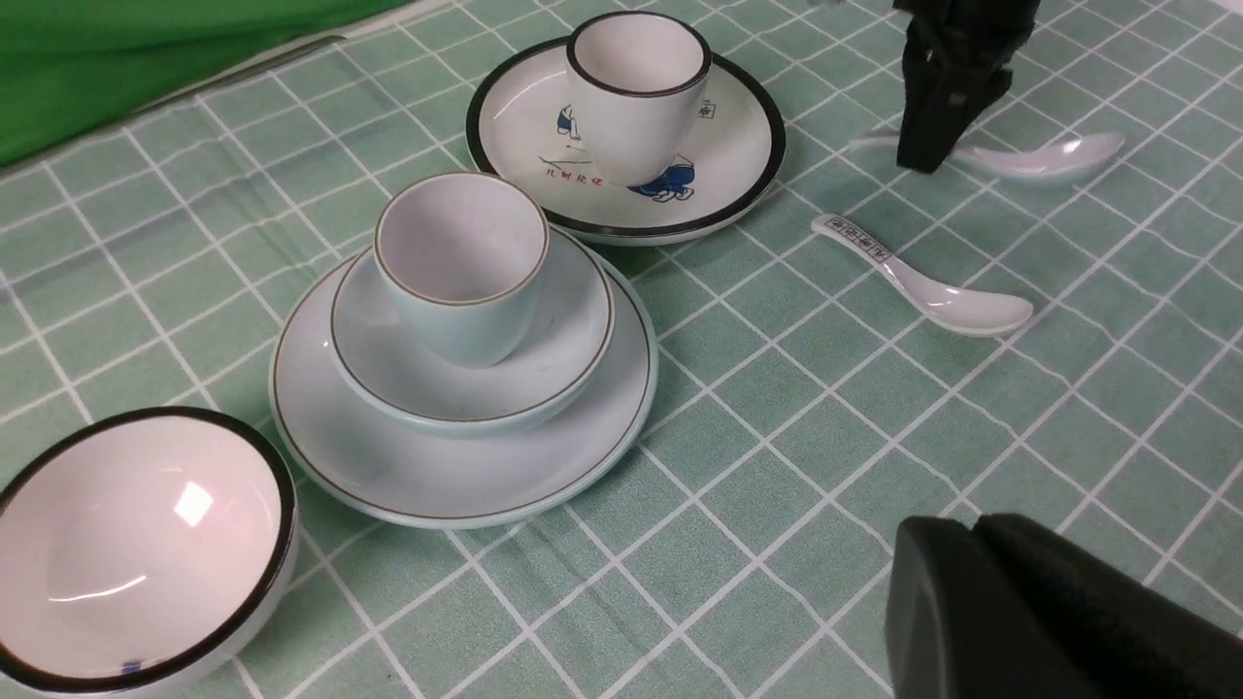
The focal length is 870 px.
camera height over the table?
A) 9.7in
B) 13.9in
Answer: B) 13.9in
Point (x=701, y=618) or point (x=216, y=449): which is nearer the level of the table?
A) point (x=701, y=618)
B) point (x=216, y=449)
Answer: A) point (x=701, y=618)
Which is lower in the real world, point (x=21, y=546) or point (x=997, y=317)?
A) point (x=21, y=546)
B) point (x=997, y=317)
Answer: B) point (x=997, y=317)
